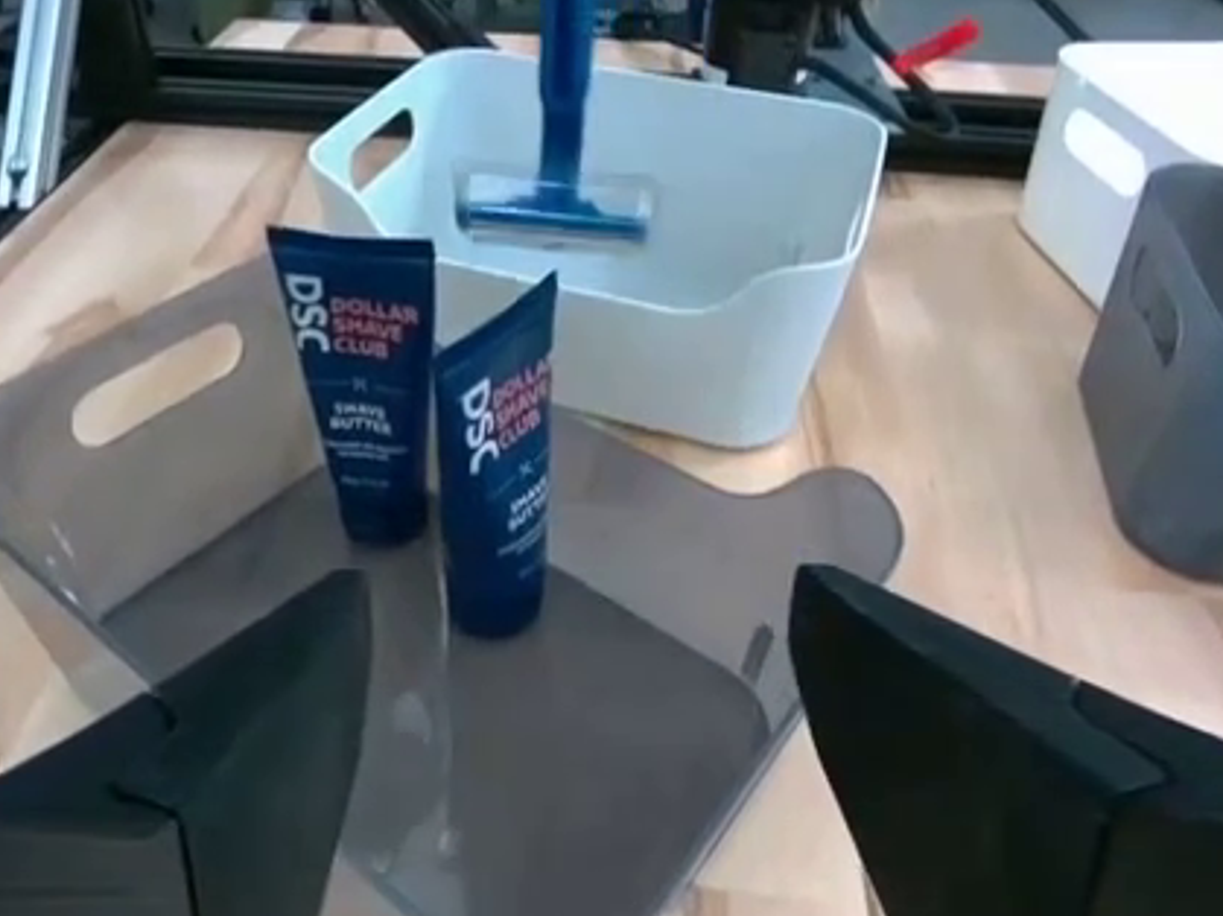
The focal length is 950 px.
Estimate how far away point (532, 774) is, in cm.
24.5
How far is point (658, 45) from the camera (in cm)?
65.7
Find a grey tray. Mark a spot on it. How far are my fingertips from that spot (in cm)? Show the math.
Where the fingertips would meet: at (603, 617), depth ≈ 10.9 cm
Grey tray: at (570, 742), depth ≈ 25.3 cm
Forward = object depth − fingertip depth = 25.3 − 10.9 = 14.4 cm
Right of the fingertips ≈ 0.5 cm
Down from the fingertips ≈ 5.8 cm
Total distance = √(forward² + right² + down²) = √(14.4² + 0.5² + 5.8²) = 15.5 cm
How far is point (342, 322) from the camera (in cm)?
25.6
